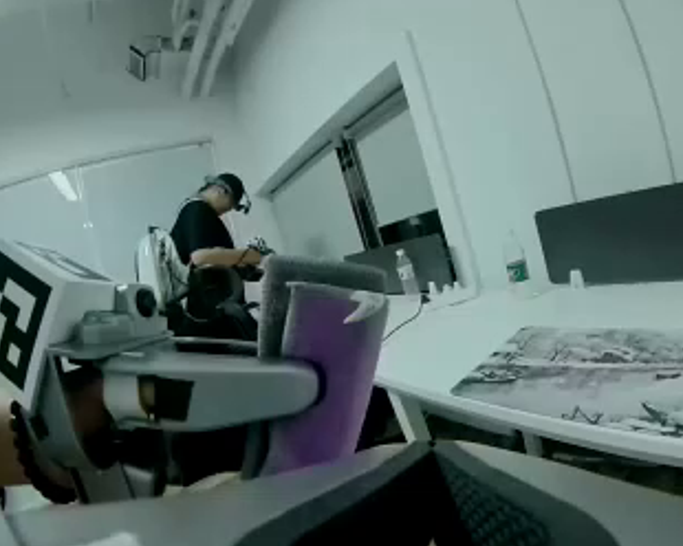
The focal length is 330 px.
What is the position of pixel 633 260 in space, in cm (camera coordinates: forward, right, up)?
(64.7, 74.5, 3.6)

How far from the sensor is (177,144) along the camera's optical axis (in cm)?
288.2

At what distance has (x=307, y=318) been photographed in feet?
0.547

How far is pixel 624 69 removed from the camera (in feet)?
1.972

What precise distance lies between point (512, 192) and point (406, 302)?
0.634 m

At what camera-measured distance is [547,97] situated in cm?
82.2

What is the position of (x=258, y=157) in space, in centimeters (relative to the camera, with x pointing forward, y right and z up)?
(283.3, -72.2, 96.8)

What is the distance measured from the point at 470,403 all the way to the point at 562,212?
0.623 metres

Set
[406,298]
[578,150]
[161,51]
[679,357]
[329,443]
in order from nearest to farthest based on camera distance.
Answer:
[329,443]
[679,357]
[578,150]
[406,298]
[161,51]

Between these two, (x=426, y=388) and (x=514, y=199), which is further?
(x=514, y=199)

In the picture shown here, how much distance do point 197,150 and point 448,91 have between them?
8.296 feet

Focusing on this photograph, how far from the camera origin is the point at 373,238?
2.088m

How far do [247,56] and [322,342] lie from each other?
3.121 meters

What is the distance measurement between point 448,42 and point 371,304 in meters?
1.292

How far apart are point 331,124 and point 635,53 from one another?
1569 mm

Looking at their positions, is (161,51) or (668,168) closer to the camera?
(668,168)

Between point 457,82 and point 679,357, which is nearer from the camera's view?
point 679,357

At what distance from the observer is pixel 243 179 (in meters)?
3.101

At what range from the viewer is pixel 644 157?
631 millimetres

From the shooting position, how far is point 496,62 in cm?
92.5

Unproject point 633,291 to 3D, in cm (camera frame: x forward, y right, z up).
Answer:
(62.8, 72.4, -4.7)

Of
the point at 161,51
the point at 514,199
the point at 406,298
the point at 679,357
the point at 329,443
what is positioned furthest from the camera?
the point at 161,51

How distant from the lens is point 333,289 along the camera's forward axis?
6.65 inches
